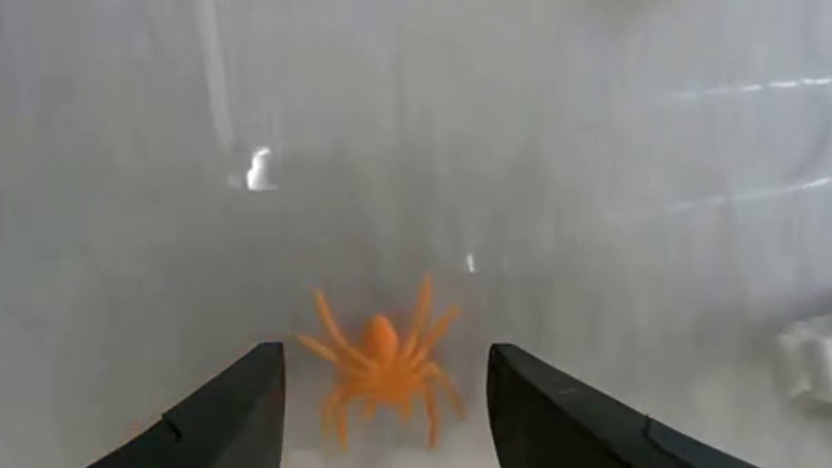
From the tips of the fingers, how far is it to the orange spider seen at 390,370? Measure in millimeters.
6 mm
